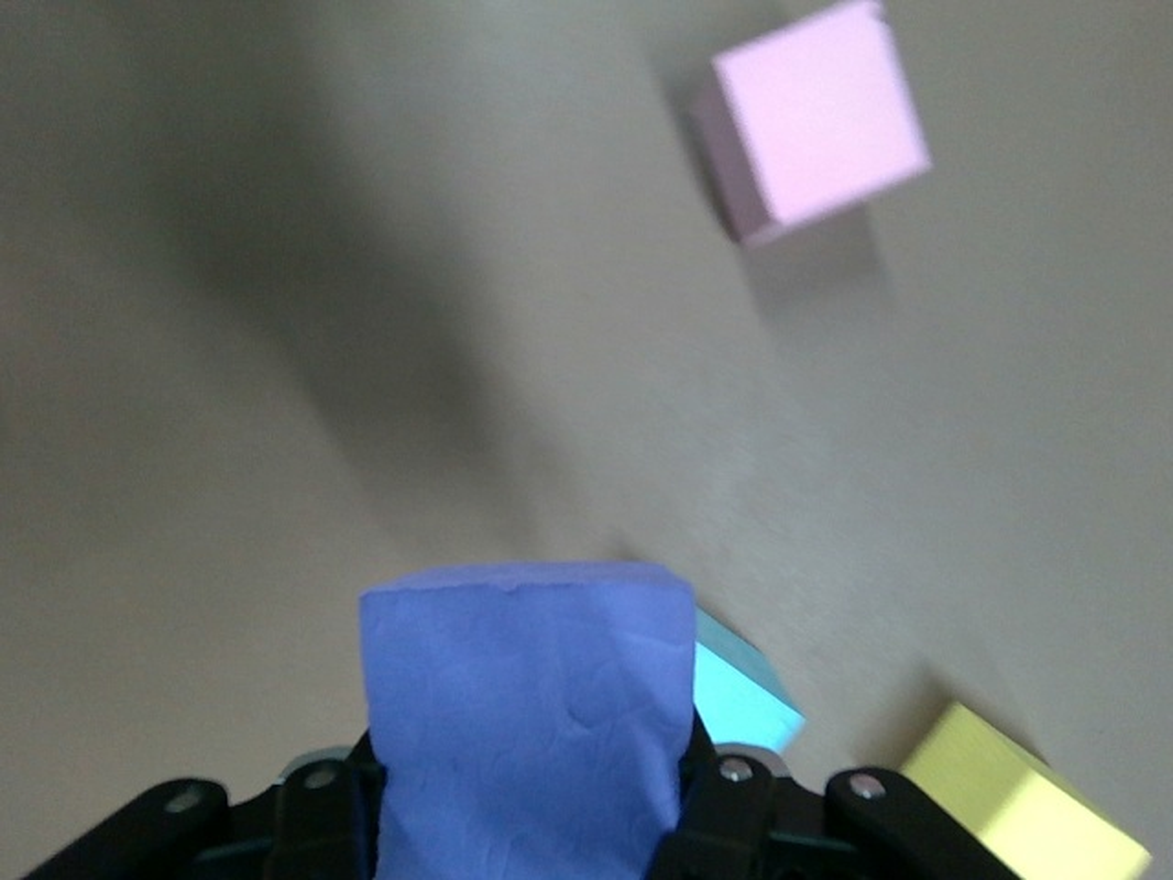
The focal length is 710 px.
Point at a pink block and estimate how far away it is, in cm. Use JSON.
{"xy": [809, 123], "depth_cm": 25.5}
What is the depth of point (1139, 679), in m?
0.341
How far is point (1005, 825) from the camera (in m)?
0.286
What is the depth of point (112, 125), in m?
0.300
